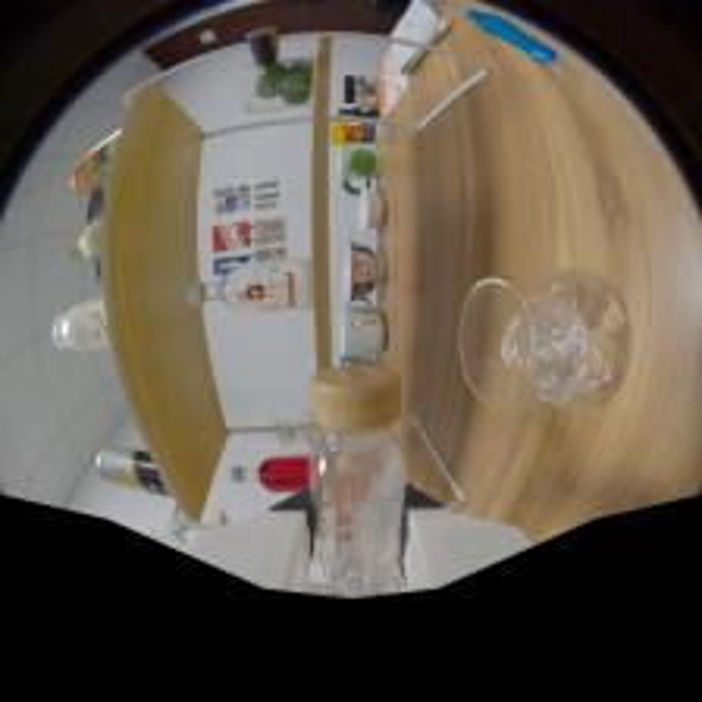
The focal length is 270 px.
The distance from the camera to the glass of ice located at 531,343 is 4 inches.
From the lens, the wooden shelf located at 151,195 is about 7 inches away.
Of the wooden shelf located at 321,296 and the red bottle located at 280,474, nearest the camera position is the wooden shelf.
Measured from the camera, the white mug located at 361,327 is 23 inches away.
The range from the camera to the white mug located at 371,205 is 20 inches.
